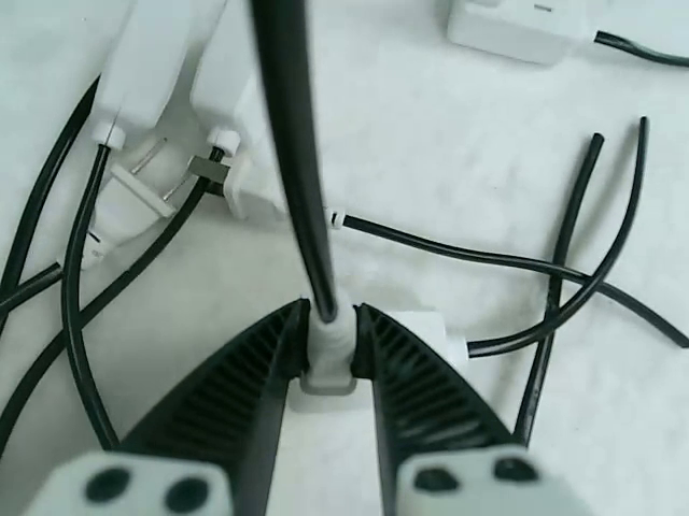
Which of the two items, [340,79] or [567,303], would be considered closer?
[567,303]

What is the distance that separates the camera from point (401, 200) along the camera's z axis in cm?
18.4

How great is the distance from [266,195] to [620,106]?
150mm

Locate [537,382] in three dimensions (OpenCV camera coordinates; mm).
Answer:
(65, 43, 161)

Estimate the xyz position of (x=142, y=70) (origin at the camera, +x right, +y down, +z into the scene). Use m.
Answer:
(-0.061, -0.056, 0.153)

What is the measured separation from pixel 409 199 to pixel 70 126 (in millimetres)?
124

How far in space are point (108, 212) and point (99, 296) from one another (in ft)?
0.090

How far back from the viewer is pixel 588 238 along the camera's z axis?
0.183 metres

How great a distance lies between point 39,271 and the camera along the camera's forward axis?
0.550ft

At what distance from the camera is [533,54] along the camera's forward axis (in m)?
0.201

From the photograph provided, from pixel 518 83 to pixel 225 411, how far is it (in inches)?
6.89

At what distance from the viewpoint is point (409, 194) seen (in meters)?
0.185

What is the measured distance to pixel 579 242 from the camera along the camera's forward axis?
182 millimetres

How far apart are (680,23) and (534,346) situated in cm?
16.5

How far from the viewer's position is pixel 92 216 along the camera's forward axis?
0.160 m

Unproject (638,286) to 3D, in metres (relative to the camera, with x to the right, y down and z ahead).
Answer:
(0.109, 0.013, 0.178)

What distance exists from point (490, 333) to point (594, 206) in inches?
2.58

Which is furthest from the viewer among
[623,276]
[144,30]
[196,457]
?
[623,276]

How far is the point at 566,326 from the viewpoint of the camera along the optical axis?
0.172 metres

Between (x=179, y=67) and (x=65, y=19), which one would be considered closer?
(x=179, y=67)

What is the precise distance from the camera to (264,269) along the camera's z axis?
173 mm

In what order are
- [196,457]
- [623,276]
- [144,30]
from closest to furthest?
1. [196,457]
2. [144,30]
3. [623,276]

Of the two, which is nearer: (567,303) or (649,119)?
(567,303)
